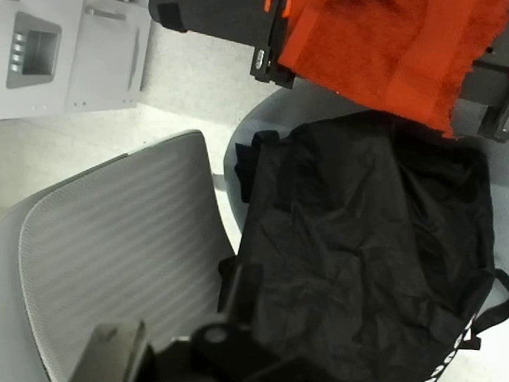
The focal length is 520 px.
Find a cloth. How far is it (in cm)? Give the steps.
Position in the image: (389, 30)
Opposite edges: (292, 9), (482, 53)
Span in pixels = sqrt((482 - 292)**2 + (53 - 9)**2) = 195 px
Actual span ~ 20.3 cm
Distance from the camera = focal length * actual span / span in pixels = 520 * 20.3 / 195 = 54.1 cm
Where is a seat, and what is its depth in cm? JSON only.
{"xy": [105, 250], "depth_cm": 61.8}
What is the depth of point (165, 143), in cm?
65.8
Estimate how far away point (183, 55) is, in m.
1.39
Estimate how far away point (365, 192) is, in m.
0.63
